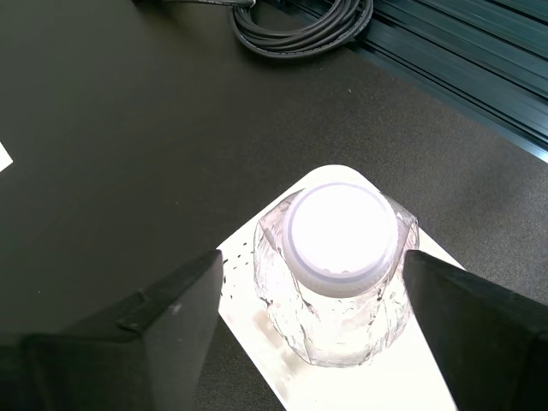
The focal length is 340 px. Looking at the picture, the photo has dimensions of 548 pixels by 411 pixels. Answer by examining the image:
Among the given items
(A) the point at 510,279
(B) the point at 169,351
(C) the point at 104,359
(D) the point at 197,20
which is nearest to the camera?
(C) the point at 104,359

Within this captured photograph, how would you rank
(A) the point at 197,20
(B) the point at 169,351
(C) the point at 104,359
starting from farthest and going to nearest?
(A) the point at 197,20
(B) the point at 169,351
(C) the point at 104,359

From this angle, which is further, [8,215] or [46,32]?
[46,32]

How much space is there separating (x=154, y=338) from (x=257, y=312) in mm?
217

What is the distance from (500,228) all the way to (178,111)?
33.8 cm

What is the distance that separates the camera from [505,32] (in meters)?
0.36

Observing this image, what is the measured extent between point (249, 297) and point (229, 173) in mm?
125

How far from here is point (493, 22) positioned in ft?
1.20

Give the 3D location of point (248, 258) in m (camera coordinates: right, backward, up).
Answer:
(-0.029, -0.291, -0.045)

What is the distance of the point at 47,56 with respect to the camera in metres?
0.46

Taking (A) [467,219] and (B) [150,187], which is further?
(B) [150,187]

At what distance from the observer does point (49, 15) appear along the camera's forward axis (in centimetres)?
49.5

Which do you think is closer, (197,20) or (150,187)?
(150,187)

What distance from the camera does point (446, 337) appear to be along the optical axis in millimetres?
83

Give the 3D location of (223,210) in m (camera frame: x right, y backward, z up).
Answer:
(-0.056, -0.318, -0.004)

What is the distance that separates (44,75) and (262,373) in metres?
0.47

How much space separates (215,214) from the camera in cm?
31.8

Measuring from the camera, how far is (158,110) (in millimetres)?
383

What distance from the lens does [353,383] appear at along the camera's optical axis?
0.782 ft

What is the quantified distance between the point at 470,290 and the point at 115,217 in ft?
1.10

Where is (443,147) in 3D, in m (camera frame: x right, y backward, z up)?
(0.148, -0.307, 0.054)

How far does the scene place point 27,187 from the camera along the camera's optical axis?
368mm
